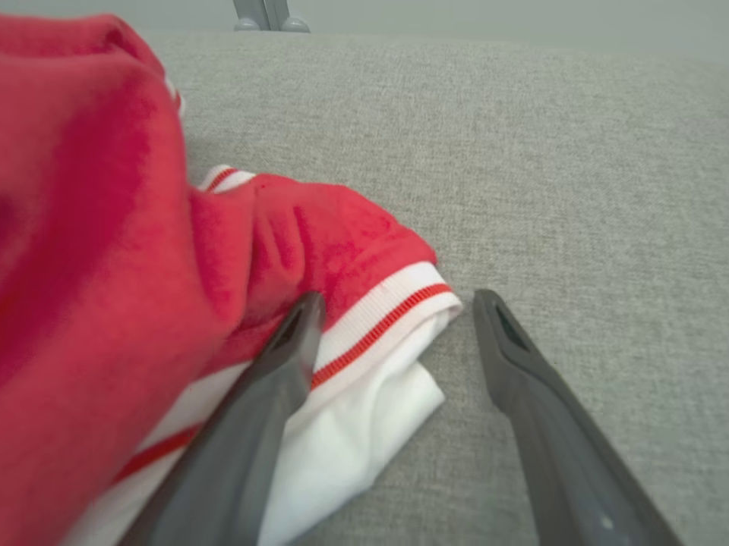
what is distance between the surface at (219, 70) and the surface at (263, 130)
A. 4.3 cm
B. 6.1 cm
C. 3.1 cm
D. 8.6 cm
B
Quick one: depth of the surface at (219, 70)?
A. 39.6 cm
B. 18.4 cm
B
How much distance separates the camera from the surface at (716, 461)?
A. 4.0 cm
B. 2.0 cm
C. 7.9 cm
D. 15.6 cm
C
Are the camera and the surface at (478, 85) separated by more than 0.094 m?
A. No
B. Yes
B
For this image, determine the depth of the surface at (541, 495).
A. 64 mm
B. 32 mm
A
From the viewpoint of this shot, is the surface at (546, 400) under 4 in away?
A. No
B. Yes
B
